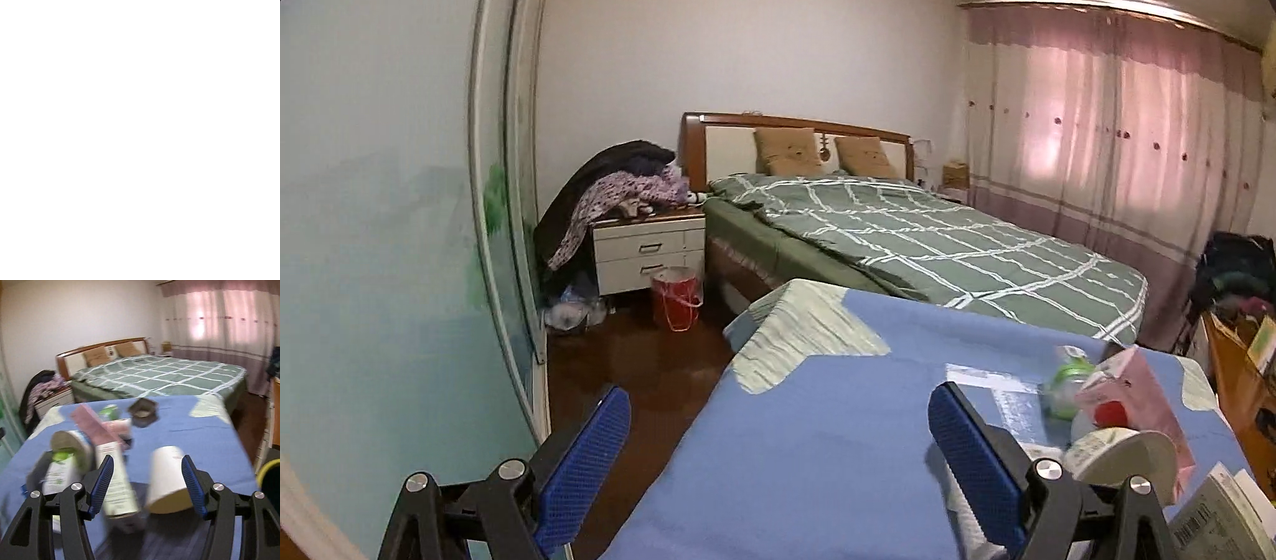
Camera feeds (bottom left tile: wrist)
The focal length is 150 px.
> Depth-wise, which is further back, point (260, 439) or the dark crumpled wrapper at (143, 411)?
point (260, 439)
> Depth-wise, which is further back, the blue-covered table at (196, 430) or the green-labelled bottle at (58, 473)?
the blue-covered table
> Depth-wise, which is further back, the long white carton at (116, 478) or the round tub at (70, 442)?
the round tub
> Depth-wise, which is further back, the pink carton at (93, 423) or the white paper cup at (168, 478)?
the pink carton
